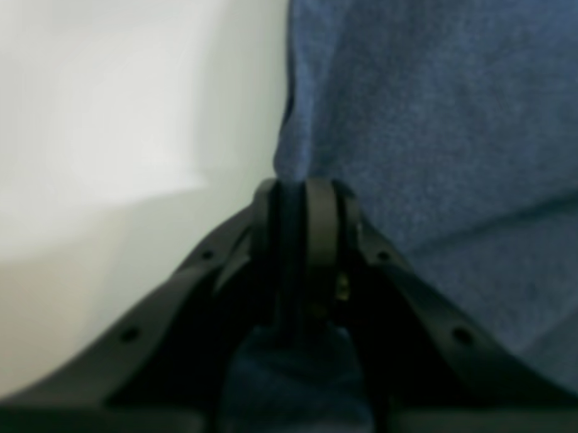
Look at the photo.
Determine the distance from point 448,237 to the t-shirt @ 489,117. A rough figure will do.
5 centimetres
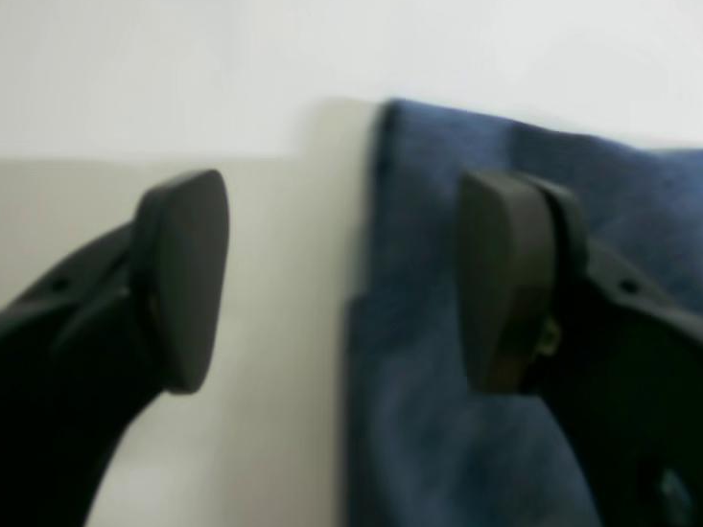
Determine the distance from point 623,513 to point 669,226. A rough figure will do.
9 centimetres
